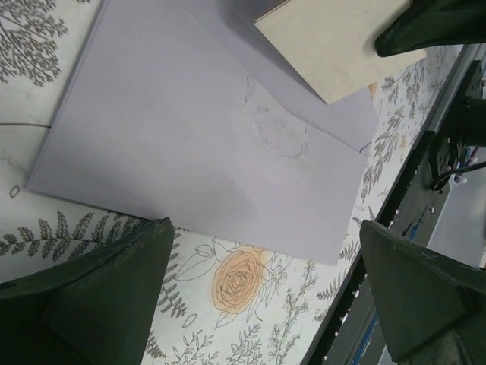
From the fingertips, the distance to the grey paper envelope at column 177, row 144 comes to 5.5 cm.
